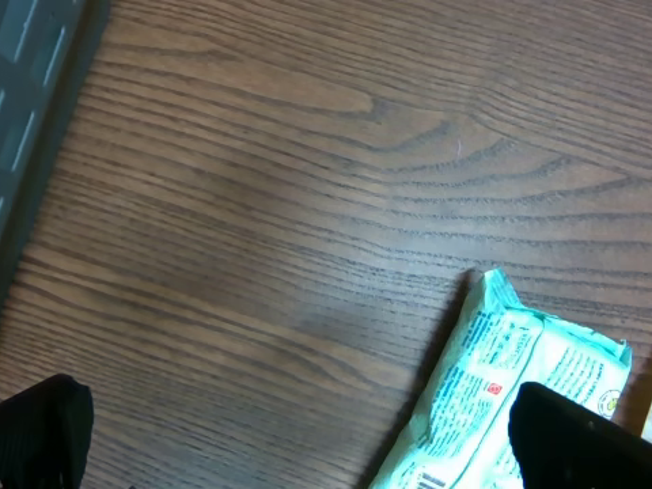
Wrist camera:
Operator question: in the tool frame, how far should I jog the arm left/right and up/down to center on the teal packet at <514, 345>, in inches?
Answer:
The gripper should go 3.6 in to the right and 1.8 in down.
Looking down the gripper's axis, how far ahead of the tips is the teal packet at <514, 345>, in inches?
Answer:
Close to 3.0 in.
